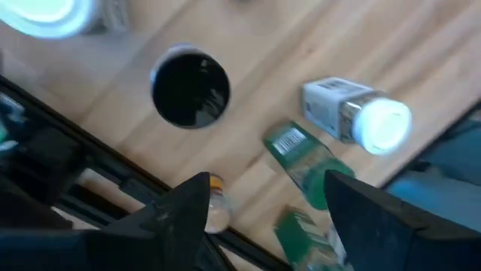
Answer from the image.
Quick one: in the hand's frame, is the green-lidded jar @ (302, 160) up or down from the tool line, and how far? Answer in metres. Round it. down: 0.04 metres
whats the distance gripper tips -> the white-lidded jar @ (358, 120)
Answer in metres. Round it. 0.12 metres
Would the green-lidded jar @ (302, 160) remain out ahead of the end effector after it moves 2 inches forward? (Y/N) Y
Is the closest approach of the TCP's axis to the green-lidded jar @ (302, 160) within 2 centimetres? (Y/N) N
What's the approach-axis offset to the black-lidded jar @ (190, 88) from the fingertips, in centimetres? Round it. 4 centimetres
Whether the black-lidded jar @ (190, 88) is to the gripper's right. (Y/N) N
